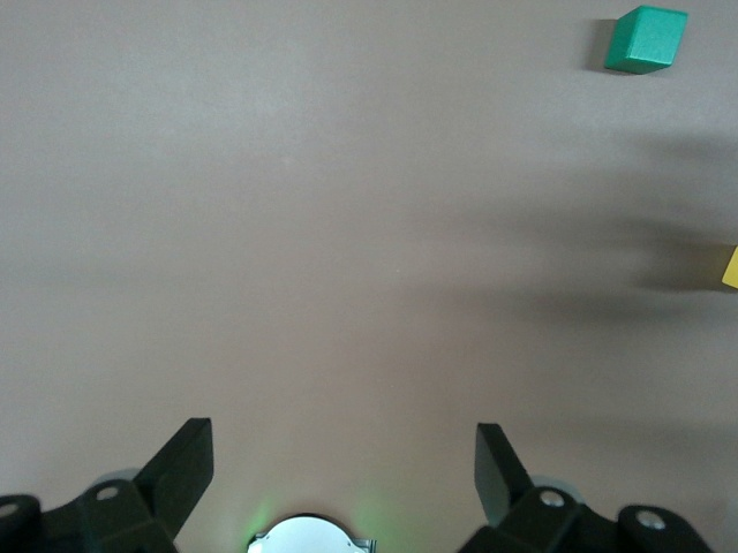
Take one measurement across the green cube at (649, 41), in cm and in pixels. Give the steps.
Actual size ≈ 6.5 cm
Opposite edges: (612, 35), (678, 46)
Size in the image = √((678 − 612)² + (46 − 35)²) = 67 px
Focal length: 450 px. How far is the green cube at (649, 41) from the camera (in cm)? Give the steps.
Depth = focal length × actual size ÷ size in the image = 450 × 6.5 ÷ 67 = 43.7 cm
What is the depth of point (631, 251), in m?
0.555
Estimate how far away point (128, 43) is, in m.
0.512
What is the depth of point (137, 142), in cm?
54.2
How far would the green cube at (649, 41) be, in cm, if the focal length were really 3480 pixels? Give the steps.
Depth = focal length × actual size ÷ size in the image = 3480 × 6.5 ÷ 67 = 337.6 cm
